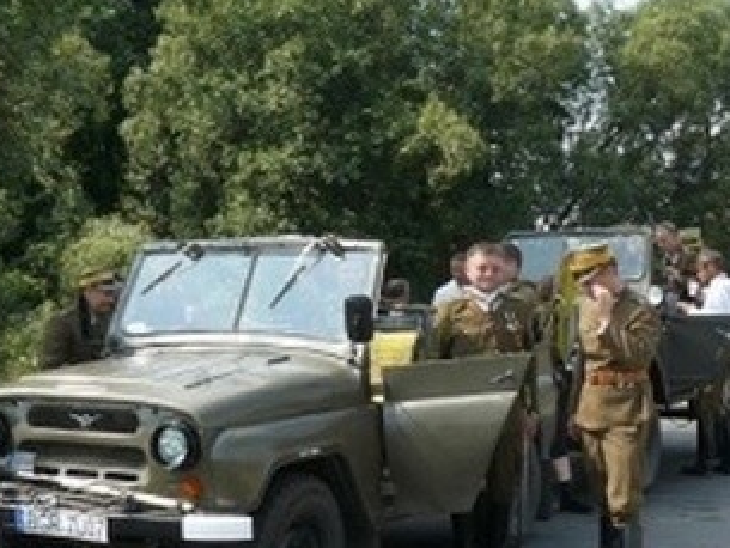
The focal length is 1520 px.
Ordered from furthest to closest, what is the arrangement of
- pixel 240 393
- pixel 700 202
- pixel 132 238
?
1. pixel 700 202
2. pixel 132 238
3. pixel 240 393

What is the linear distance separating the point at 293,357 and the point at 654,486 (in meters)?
5.30

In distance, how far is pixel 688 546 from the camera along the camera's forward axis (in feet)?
32.1

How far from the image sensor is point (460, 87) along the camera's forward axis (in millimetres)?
41087

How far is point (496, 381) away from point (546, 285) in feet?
12.2

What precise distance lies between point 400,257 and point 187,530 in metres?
33.4

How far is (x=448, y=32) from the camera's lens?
4173 centimetres

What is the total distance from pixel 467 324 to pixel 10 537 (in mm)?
2720

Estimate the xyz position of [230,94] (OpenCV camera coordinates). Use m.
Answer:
(-3.33, -4.49, 38.69)

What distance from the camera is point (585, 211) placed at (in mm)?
46151

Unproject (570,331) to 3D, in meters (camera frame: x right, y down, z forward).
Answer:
(1.46, 0.41, 10.75)

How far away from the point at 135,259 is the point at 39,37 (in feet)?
20.4

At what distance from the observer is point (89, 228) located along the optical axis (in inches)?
1513

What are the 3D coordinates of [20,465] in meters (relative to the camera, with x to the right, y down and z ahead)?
(-1.64, 0.92, 7.40)

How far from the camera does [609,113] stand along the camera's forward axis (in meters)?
49.9

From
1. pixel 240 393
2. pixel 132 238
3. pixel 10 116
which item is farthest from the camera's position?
pixel 132 238

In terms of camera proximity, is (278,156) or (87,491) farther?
(278,156)

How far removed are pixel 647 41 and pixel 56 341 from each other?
4261 centimetres

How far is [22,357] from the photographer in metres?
16.1

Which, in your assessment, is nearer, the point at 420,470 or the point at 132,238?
the point at 420,470

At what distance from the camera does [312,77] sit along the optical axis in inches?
1521

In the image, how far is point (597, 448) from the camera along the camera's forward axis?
7930mm

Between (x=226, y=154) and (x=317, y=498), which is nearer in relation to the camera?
(x=317, y=498)
